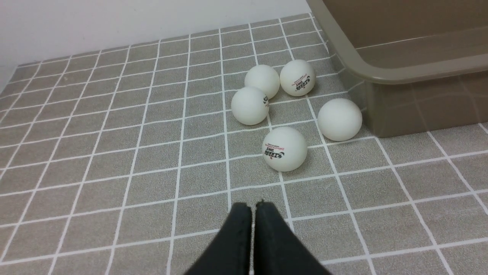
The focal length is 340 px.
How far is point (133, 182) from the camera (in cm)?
32.8
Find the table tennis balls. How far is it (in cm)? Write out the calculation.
Pixel: (284, 149)
Endpoints: (279, 127), (290, 171)
Size in the image = √((290 - 279)² + (171 - 127)²) = 45 px
Real size ≈ 4.1 cm
Distance = focal length · real size / size in the image = 340 · 4.1 / 45 = 31.0 cm
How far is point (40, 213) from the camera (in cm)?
31.3
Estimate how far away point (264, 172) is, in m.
0.317
